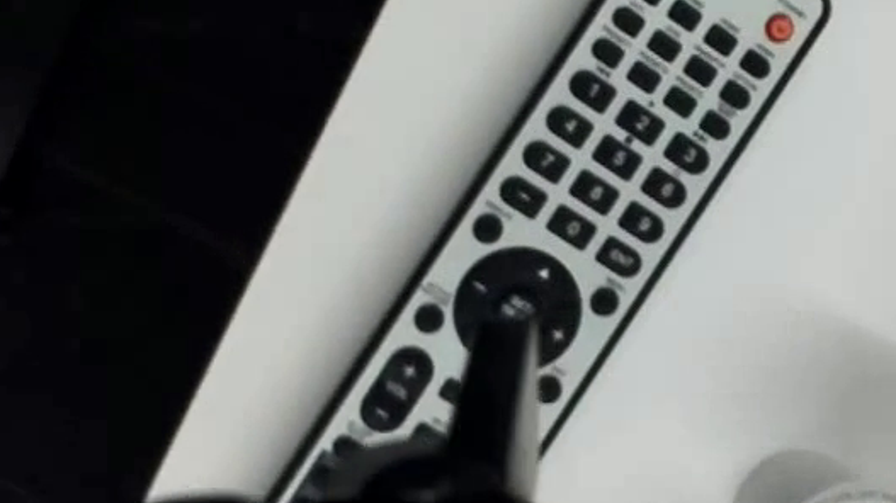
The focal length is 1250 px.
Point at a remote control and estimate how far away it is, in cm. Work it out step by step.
Position in the image: (703, 22)
Edge pixels: (465, 196), (638, 310)
Span in pixels = √((638 - 465)² + (310 - 196)²) = 207 px
Physical span ≈ 5.1 cm
Depth = focal length × physical span / span in pixels = 1250 × 5.1 / 207 = 30.8 cm
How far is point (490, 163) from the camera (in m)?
0.300
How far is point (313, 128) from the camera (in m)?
0.966
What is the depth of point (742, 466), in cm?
33.9
